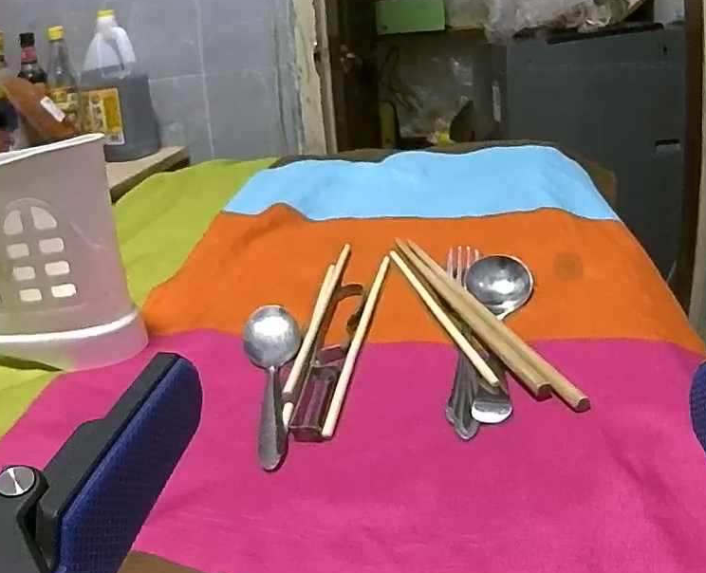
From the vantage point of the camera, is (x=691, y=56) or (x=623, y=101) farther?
(x=623, y=101)

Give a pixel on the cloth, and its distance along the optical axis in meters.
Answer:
(446, 503), 0.208 meters

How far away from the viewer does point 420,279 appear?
15.29 inches

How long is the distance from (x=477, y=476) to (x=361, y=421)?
65 millimetres

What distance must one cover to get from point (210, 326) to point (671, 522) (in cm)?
28.0

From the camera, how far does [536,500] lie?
0.199 metres

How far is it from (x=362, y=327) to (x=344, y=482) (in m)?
0.124

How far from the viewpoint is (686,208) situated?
1.008 m

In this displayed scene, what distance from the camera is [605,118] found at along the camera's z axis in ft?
3.896

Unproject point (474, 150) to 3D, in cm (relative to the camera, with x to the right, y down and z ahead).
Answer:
(13.7, -15.3, 63.8)

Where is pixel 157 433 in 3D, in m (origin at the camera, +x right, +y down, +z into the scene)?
(-0.035, 0.027, 0.098)

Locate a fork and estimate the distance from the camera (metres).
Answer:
[462, 403], 0.260 metres

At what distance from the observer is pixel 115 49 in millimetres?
850

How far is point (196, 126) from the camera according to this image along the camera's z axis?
95.8 cm

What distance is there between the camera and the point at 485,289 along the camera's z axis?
35.3cm

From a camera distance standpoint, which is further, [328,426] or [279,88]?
[279,88]

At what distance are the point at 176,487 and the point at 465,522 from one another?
0.119 meters

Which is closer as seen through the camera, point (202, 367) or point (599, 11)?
point (202, 367)

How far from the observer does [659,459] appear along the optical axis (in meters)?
0.202
